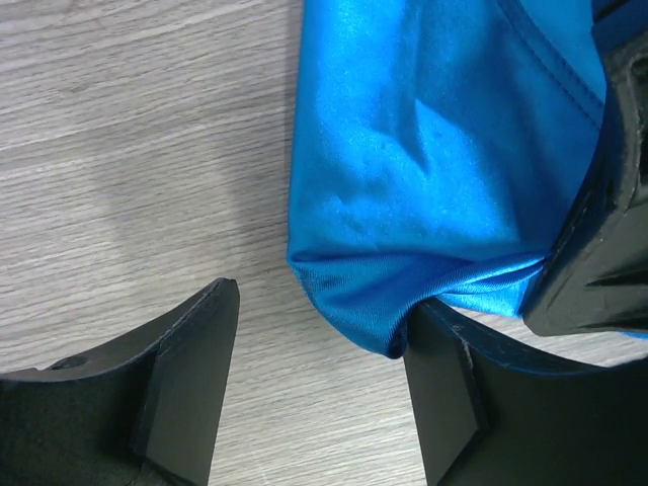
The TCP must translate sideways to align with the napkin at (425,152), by four centimetres to the right.
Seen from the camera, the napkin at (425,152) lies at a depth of fifteen centimetres.
